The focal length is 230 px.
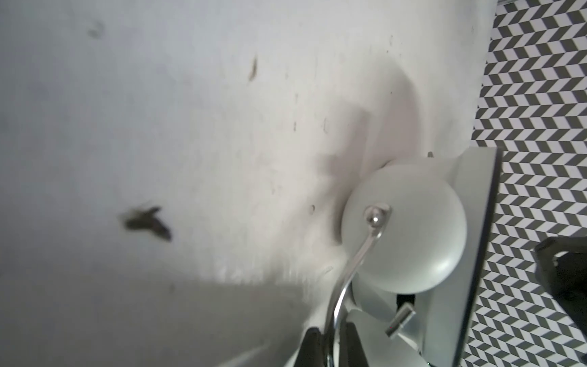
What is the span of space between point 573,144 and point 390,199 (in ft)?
2.351

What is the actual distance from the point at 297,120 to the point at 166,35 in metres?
0.037

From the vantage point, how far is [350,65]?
92 millimetres

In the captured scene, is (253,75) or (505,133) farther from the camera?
(505,133)

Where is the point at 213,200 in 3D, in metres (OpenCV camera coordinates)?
(-0.019, 0.004, 0.056)

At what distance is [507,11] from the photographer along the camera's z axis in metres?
0.556

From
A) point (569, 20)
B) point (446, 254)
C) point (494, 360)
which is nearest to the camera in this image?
point (446, 254)

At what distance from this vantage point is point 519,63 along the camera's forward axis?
1.780 ft

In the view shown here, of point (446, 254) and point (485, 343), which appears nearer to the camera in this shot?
point (446, 254)

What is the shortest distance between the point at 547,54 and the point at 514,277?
51.3 centimetres

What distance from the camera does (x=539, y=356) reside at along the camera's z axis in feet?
1.693

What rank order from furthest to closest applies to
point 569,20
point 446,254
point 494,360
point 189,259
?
point 494,360
point 569,20
point 446,254
point 189,259

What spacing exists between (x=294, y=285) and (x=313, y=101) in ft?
0.208

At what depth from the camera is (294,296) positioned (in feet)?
0.285

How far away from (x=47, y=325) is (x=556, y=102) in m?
0.818

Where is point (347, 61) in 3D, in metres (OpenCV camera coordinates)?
(0.021, -0.043, 0.090)

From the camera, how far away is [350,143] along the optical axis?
10.1 centimetres

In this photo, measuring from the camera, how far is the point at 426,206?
3.26 inches

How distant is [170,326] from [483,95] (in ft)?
2.604

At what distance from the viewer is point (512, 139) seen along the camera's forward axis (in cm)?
54.8

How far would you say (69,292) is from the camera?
0.129ft

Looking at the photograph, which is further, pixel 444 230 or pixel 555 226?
pixel 555 226

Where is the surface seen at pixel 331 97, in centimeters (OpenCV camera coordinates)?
(1.4, -2.9, 8.5)
